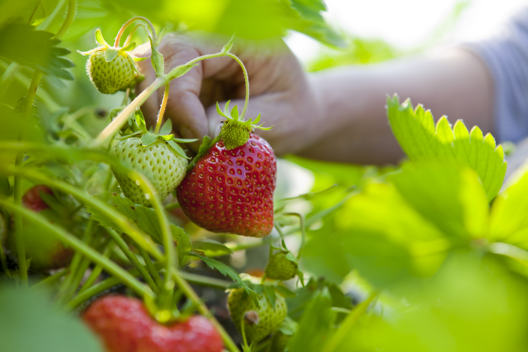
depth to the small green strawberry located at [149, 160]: 19.0 cm
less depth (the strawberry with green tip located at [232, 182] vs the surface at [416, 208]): the surface at [416, 208]
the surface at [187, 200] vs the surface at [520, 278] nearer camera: the surface at [520, 278]
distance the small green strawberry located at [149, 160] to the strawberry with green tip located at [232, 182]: 3.4 cm
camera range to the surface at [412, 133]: 20.1 cm
